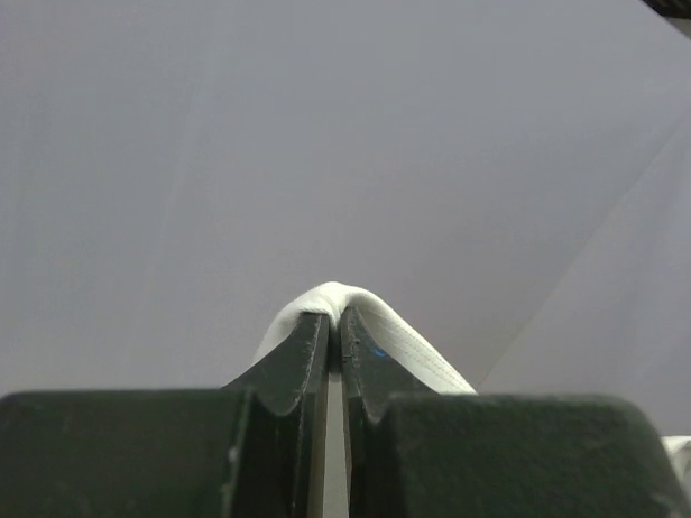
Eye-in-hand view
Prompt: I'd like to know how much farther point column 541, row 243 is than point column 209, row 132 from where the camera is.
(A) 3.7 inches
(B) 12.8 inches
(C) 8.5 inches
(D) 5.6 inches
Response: (B)

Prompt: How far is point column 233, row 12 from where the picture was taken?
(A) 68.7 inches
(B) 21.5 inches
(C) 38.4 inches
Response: (B)

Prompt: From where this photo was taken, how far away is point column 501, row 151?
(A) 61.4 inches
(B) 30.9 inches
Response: (B)

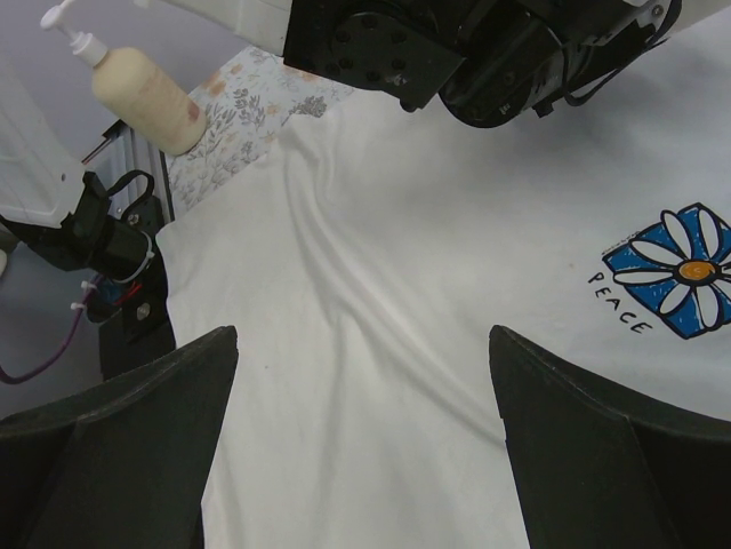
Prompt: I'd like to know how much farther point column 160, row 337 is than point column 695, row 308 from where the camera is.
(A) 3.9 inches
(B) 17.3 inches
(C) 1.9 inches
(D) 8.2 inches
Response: (D)

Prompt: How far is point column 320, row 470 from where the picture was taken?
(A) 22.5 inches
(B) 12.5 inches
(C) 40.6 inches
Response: (B)

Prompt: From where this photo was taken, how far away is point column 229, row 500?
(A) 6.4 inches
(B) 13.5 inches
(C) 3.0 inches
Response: (B)

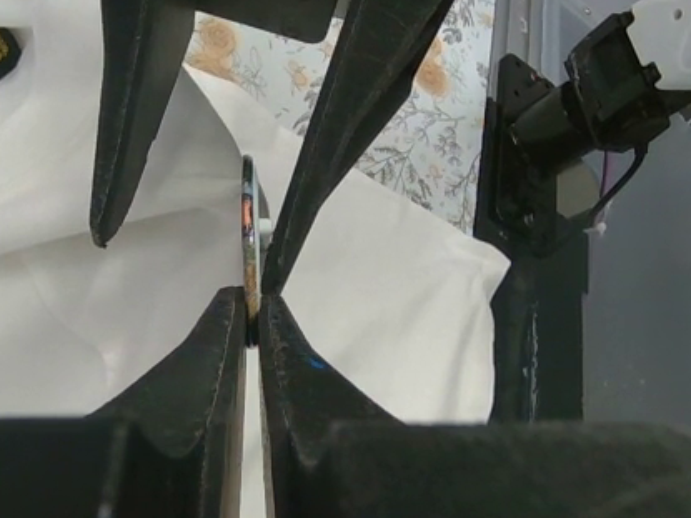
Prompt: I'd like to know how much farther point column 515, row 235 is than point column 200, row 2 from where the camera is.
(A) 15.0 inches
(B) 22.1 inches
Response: (A)

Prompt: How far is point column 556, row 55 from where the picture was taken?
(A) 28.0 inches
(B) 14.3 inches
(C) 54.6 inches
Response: (A)

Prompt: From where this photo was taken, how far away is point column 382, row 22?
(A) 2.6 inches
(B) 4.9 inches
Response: (B)

